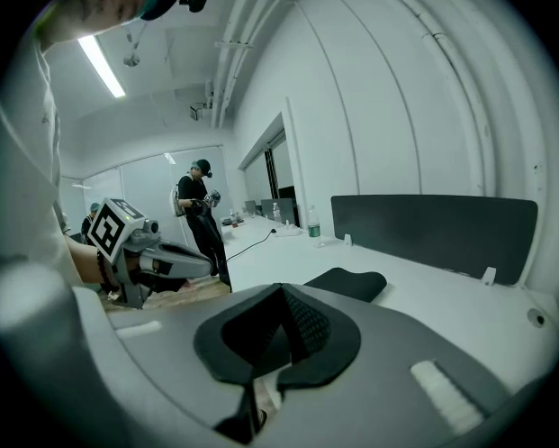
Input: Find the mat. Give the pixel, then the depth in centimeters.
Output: [347, 283], 37.9 cm
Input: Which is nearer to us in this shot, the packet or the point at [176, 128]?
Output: Not in this picture
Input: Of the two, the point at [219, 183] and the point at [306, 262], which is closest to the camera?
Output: The point at [306, 262]
